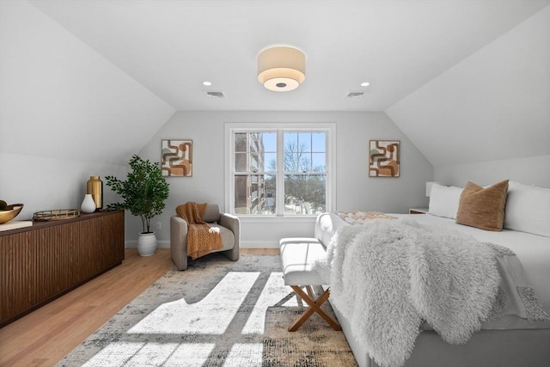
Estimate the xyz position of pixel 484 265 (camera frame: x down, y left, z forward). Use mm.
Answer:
(441, -1131, 1361)

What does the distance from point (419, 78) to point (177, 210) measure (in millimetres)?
3793

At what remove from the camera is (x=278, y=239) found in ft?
14.8

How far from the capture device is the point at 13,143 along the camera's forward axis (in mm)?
2473

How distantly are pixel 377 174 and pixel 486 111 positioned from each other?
74.3 inches

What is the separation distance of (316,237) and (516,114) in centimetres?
259

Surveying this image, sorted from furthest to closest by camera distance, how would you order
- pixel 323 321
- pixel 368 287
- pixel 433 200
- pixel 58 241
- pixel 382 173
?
pixel 382 173 > pixel 433 200 > pixel 58 241 > pixel 323 321 > pixel 368 287

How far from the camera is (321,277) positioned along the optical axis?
194cm

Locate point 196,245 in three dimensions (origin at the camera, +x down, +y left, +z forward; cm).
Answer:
(82, 105, 335)

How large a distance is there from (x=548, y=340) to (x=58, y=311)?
3674 millimetres

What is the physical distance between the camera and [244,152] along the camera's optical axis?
463cm

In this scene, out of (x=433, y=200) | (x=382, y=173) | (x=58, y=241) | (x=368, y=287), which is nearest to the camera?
(x=368, y=287)

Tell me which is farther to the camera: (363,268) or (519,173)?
(519,173)

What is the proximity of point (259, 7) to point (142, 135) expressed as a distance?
3.18 m

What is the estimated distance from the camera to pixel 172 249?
3.56 m

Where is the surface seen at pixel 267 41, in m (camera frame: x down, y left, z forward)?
(-1.27, 0.07, 2.26)

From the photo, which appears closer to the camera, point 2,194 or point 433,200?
point 2,194

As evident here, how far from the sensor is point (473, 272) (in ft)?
4.43

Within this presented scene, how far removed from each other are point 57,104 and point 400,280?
338 centimetres

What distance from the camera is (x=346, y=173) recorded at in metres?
4.52

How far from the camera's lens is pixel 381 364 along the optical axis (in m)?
1.28

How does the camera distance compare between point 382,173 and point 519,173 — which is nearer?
point 519,173

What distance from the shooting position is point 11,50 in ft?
6.23
